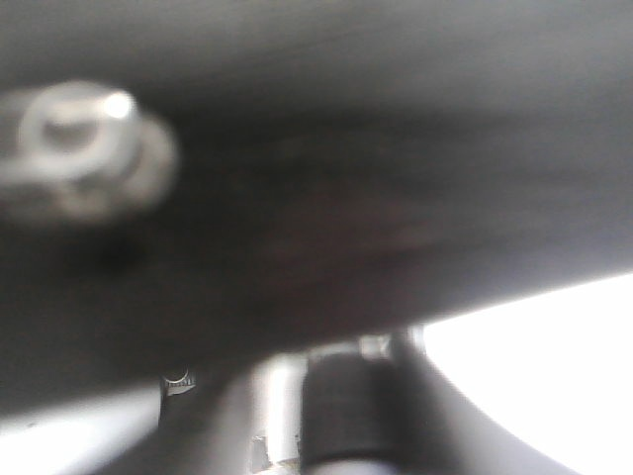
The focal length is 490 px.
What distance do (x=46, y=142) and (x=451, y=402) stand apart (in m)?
0.221

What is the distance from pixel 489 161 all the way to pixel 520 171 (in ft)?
0.048

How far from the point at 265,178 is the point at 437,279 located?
84mm

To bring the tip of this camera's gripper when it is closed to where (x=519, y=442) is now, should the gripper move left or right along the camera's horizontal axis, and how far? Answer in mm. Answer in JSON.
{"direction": "right", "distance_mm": 24}

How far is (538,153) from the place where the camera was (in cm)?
22.4

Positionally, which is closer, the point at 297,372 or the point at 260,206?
the point at 297,372

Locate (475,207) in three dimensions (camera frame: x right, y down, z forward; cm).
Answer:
(6.9, -0.8, 20.9)

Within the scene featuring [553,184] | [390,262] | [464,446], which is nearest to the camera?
[464,446]

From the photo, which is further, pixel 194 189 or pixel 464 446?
pixel 194 189

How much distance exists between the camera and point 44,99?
0.784 ft

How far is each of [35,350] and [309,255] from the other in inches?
4.52

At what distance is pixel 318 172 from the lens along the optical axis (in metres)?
0.214

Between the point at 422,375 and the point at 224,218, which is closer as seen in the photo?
the point at 422,375

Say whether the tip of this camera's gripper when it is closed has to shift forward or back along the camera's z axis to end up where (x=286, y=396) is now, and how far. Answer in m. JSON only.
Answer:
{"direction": "back", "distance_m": 0.024}

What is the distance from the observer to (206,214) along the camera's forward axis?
207mm

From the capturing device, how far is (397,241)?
200 millimetres

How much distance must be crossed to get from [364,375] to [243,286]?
110mm

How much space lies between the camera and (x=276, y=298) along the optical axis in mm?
190

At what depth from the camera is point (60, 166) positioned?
22.3 centimetres

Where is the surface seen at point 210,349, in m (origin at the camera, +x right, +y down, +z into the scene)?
(-0.039, 0.046, 0.184)

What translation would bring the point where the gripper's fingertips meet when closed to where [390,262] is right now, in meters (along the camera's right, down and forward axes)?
(0.028, -0.017, 0.079)

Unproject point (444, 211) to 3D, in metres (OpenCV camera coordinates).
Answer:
(0.056, -0.006, 0.207)

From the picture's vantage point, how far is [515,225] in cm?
20.7

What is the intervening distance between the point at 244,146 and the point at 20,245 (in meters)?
0.104

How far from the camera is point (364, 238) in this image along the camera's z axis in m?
0.200

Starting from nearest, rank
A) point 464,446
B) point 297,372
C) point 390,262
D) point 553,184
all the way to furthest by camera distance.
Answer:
point 464,446
point 297,372
point 390,262
point 553,184

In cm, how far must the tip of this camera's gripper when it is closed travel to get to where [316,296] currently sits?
7.3
